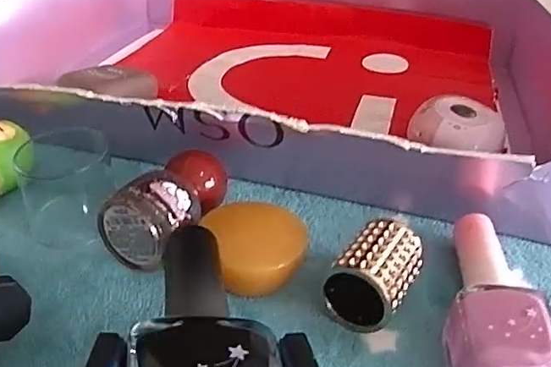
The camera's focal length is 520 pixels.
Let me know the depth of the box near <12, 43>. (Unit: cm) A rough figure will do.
29 cm
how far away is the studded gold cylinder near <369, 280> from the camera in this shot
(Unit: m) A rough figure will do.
0.14 m
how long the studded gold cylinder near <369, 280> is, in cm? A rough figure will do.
4 cm
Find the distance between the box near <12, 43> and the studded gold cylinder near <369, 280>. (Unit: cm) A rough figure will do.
25 cm
